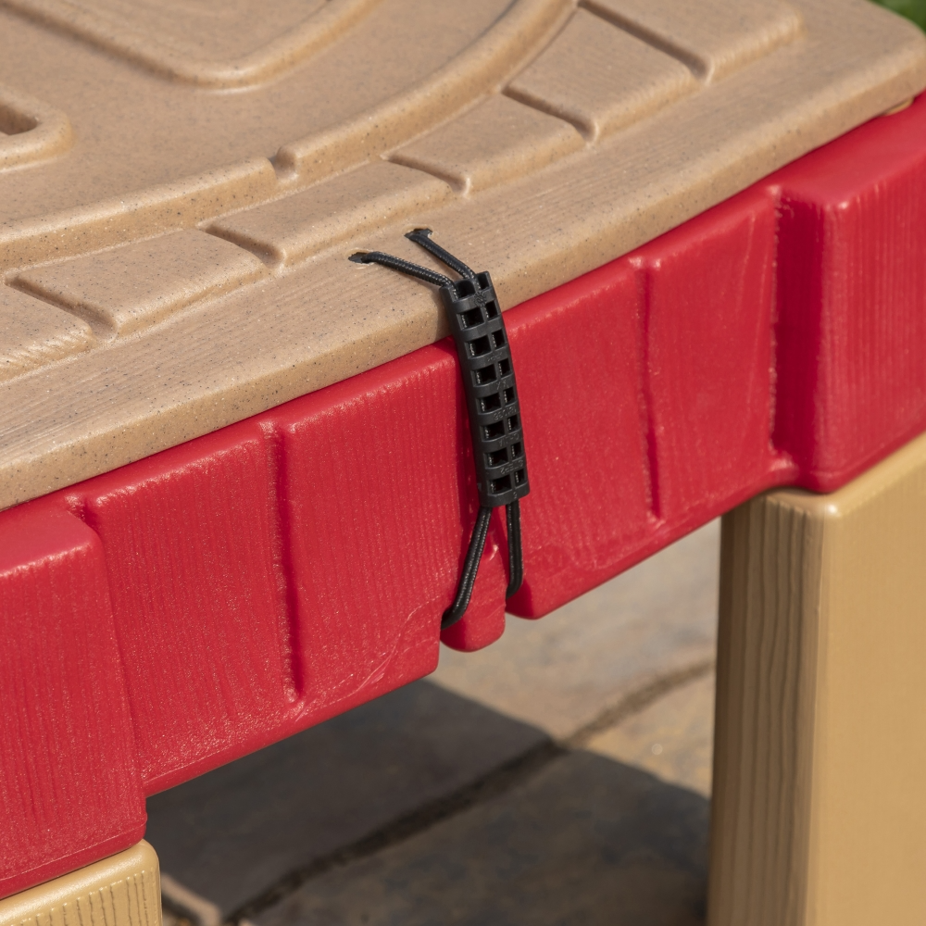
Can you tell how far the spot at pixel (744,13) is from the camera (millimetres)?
1048mm.
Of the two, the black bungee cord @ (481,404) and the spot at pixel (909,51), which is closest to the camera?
The black bungee cord @ (481,404).
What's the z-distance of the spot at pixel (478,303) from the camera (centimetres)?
87.3cm.
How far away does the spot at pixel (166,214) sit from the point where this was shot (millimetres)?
898mm.
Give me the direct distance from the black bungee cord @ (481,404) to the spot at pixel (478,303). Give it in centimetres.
4.1cm.
